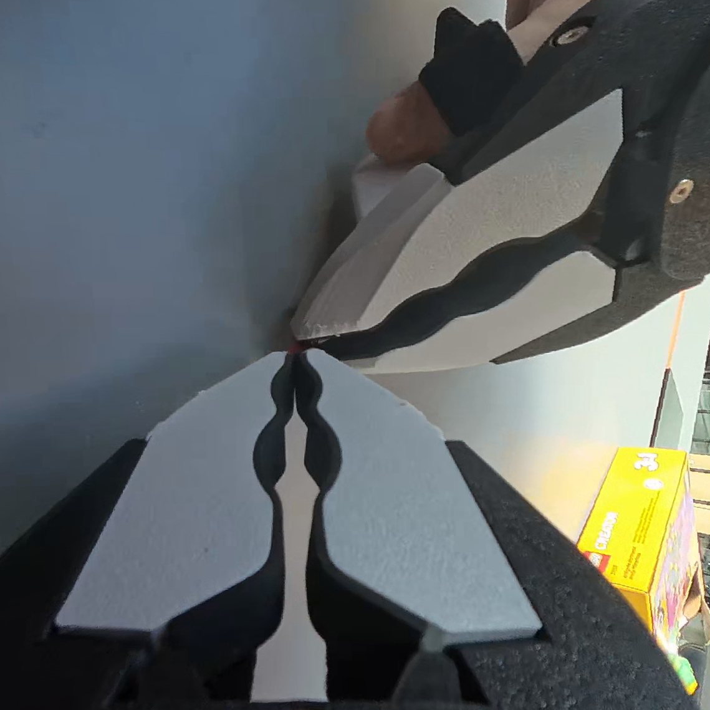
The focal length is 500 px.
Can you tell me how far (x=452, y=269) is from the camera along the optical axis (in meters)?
0.138

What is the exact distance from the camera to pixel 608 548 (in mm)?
341

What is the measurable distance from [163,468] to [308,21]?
0.151 meters

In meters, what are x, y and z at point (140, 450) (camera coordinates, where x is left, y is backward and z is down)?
(0.040, -0.086, 0.018)

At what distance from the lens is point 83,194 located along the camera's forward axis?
0.363ft

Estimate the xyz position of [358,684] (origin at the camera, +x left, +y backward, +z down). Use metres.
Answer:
(0.000, -0.162, 0.112)

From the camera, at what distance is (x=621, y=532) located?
350mm

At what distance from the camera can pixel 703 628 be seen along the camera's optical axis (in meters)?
0.414

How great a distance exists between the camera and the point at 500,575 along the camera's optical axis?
71 millimetres

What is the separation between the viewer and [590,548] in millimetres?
345

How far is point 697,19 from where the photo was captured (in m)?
0.122

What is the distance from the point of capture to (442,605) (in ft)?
0.215

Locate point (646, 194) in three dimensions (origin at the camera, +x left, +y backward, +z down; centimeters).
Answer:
(-7.6, -14.8, -4.1)
